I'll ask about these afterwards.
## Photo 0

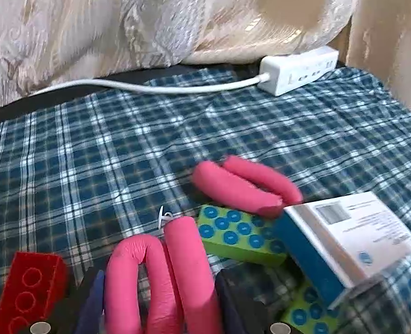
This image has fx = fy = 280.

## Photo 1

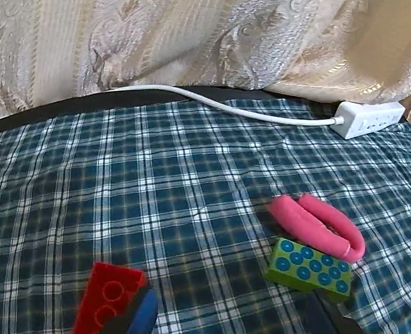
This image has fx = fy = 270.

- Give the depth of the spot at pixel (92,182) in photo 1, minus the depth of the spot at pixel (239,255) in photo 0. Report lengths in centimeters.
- 5.3 cm
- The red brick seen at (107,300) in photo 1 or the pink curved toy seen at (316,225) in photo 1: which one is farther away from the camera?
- the pink curved toy
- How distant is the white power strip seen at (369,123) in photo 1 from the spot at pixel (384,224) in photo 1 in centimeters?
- about 17.3 cm
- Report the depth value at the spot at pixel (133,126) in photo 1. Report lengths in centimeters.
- about 29.2 cm
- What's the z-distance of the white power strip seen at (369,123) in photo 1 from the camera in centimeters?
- about 32.8 cm
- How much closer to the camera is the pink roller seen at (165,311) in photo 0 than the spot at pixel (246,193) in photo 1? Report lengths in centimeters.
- 13.3 cm
